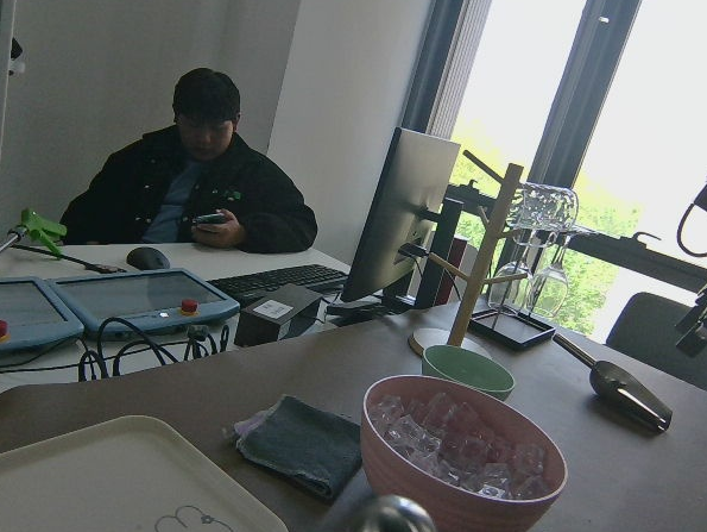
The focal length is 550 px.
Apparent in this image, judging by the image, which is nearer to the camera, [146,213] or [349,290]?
[349,290]

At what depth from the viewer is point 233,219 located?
5.079 ft

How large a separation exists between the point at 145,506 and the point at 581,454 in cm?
56.6

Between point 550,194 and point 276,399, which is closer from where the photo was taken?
point 276,399

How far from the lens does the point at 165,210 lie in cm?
164.8

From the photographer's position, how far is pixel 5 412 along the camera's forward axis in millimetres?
516

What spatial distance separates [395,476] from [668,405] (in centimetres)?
78.5

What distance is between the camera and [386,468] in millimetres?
464

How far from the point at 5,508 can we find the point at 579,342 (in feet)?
3.73

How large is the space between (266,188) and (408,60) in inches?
62.42

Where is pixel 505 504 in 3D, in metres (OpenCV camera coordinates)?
(0.119, 0.187, 0.431)

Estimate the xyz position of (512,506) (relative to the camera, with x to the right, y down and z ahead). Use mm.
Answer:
(125, 189, 433)

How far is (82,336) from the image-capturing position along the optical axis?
2.880ft

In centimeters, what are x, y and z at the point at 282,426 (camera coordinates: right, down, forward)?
(-7.8, 17.5, 60.1)

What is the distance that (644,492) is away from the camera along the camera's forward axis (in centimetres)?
69.5

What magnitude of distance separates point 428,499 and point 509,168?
1.919ft

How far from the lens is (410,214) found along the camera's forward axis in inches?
44.34

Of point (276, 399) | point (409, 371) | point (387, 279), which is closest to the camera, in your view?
point (276, 399)

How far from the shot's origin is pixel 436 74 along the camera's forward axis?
3011 mm

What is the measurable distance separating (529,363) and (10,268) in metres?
0.99

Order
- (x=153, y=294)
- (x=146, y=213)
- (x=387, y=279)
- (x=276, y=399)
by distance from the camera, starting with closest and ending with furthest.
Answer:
(x=276, y=399) → (x=153, y=294) → (x=387, y=279) → (x=146, y=213)

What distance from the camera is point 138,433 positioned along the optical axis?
0.54m

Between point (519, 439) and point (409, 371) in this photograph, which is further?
point (409, 371)
